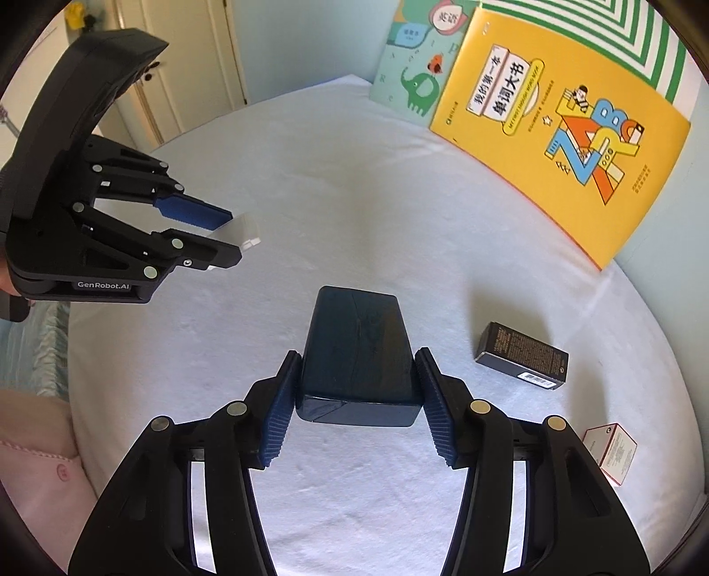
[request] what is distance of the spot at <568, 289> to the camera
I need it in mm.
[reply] About 208 millimetres.
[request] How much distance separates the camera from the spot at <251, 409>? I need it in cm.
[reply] About 7.3 centimetres.
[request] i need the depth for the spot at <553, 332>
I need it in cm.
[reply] About 18.7 centimetres.
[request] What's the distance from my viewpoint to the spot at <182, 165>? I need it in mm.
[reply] About 329 millimetres.
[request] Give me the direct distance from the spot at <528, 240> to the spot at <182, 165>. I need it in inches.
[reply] About 19.0 inches.
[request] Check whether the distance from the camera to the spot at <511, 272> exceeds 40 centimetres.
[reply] No.
